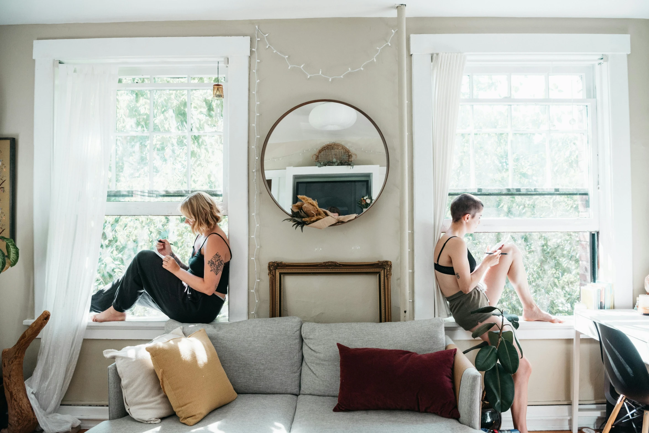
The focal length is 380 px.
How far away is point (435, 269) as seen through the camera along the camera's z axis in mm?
2557

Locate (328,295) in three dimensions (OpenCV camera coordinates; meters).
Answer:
(0.03, 0.54, 2.57)

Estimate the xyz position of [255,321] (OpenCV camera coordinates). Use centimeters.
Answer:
(-42, 65, 234)

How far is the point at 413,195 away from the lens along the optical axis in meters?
2.61

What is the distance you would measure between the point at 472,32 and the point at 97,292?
3224 mm

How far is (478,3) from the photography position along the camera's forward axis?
246cm

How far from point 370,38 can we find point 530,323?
88.2 inches

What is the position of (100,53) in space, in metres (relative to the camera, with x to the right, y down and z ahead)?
(-1.57, -1.15, 2.65)

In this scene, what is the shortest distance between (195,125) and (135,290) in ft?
3.99

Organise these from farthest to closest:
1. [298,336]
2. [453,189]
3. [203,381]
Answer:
1. [453,189]
2. [298,336]
3. [203,381]

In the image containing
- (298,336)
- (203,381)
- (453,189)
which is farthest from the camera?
(453,189)

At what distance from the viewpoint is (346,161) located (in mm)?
2527

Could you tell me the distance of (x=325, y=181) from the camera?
2520mm

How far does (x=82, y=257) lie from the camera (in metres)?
2.56

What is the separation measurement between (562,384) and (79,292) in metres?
3.36

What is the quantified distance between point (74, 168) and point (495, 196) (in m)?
2.95

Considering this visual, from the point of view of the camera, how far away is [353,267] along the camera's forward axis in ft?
8.36

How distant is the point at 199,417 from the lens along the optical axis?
1866mm

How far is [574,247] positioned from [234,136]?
2554 mm

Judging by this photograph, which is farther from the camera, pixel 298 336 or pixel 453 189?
pixel 453 189

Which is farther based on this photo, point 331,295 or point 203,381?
point 331,295

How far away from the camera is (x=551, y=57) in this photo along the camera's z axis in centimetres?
268

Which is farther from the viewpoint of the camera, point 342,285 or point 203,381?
point 342,285
